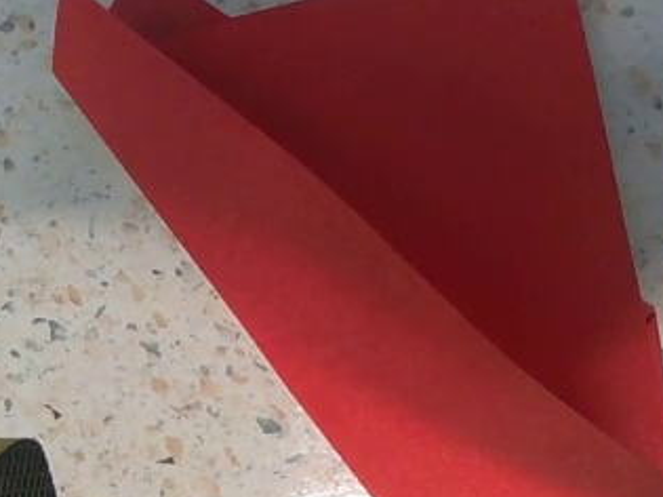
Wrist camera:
In this picture, how far from the camera is the paper plane seen at (445, 249), in millimeters? Leave out the unit.
125
What's the camera depth reading for the surface at (354, 45), in millimeters? Leave out the unit.
120
Depth reading at the surface at (262, 441), in millimeters? Leave out the unit.
142
How far does the surface at (504, 217) lie from the point of view of this shot, in millimeters? Leave out the unit.
121
In the actual world, the surface at (262, 441) is how far from the paper plane seen at (445, 249), in millimeters? Leave out the unit.
47
The surface at (548, 472) and the surface at (504, 217): distance, in millimeters? Leave out the unit.
37
depth from camera for the surface at (607, 384)
I need it in millimeters. Leave out the unit.
125
Compute the depth of the surface at (548, 472) in camera coordinates. I need it in millimeters. Leave out the unit.
119
